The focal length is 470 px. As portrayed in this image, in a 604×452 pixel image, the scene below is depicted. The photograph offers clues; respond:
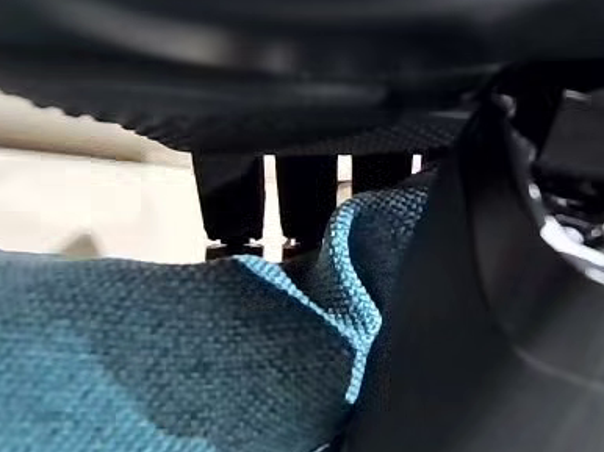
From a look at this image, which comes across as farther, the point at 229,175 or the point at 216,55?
the point at 229,175

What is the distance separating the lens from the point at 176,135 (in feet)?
0.258

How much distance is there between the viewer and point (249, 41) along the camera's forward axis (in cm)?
5.7

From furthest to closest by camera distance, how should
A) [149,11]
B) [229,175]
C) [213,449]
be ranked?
[229,175]
[213,449]
[149,11]

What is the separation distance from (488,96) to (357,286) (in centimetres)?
3.9

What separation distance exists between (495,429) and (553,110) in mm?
43

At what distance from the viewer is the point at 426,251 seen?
0.224ft

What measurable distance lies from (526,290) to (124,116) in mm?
61

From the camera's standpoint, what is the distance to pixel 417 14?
5.2 centimetres

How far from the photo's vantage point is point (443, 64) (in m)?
0.058

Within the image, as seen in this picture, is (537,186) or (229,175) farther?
(229,175)

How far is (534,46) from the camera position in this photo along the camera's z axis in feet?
0.178

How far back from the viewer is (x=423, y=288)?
0.069m

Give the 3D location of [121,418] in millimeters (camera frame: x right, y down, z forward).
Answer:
(-27, 29, 78)

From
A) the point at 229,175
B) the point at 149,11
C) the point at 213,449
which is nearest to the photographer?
the point at 149,11

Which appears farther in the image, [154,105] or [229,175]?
[229,175]

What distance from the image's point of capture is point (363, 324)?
82mm

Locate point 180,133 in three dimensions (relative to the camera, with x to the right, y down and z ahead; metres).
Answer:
(-0.019, -0.015, 0.078)

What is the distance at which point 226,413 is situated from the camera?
0.255ft

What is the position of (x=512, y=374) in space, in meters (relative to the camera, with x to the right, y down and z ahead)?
(0.027, 0.019, 0.058)

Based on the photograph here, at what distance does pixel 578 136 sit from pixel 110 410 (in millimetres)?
79

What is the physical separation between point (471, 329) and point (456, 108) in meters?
0.031
